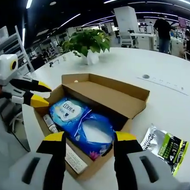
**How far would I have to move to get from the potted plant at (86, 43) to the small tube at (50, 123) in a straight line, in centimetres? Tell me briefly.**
About 54.5 centimeters, straight-line.

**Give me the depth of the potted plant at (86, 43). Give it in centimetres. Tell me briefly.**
54.3 centimeters from the camera.

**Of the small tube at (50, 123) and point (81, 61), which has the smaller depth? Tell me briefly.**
Closer: the small tube at (50, 123)

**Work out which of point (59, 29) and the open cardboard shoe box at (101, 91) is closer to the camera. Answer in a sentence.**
The open cardboard shoe box at (101, 91) is the nearer one.

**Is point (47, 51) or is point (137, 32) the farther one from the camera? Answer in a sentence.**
Point (47, 51), it's more distant.

